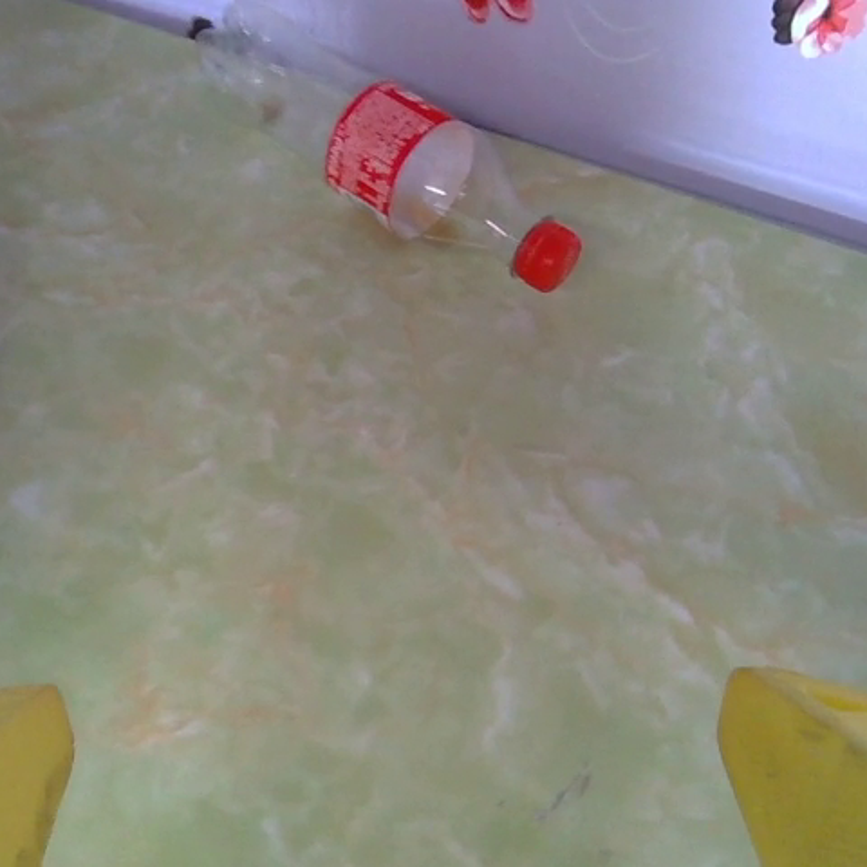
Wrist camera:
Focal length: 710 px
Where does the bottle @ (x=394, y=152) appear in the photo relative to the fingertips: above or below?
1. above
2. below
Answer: 1. above
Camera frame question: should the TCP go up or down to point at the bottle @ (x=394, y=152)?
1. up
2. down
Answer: 1. up
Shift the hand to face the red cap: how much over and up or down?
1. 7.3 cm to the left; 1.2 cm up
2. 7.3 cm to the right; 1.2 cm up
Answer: 2. 7.3 cm to the right; 1.2 cm up
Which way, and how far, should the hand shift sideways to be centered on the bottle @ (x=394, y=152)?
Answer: 0.4 cm to the right
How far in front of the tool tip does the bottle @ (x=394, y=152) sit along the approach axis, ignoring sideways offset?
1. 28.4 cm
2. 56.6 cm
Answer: 1. 28.4 cm
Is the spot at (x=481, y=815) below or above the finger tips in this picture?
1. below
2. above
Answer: 1. below
